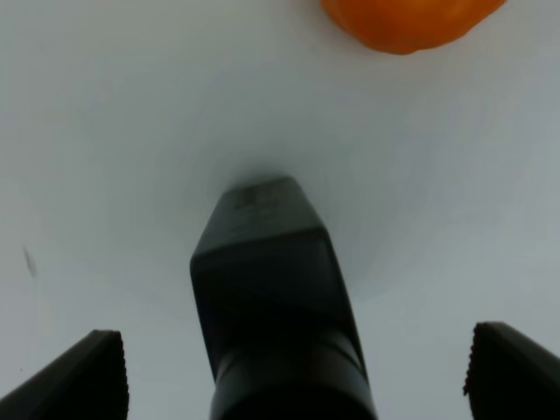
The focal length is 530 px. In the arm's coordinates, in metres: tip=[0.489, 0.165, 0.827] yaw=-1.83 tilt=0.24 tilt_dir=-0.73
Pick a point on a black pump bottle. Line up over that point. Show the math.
Black pump bottle: at (276, 297)
Going straight down, the gripper lands at: (299, 342)
Gap right in the picture ≈ -0.006 m
Gap up in the picture ≈ 0.013 m
Picture right, in the arm's axes = (cos(yaw), sin(yaw)) = (cos(-1.83), sin(-1.83)) = (-0.256, -0.967)
Picture up, in the arm's axes = (-sin(yaw), cos(yaw)) = (0.967, -0.256)
Move = gap right * picture right + gap up * picture up = -0.006 * (-0.256, -0.967) + 0.013 * (0.967, -0.256) = (0.014, 0.002) m
New position = tip + move = (0.489, 0.165) + (0.014, 0.002) = (0.503, 0.167) m
Length of the move = sqrt(0.014^2 + 0.002^2) = 0.014 m
Already lined up (within 0.02 m)? 0.014 < 0.02, so yes
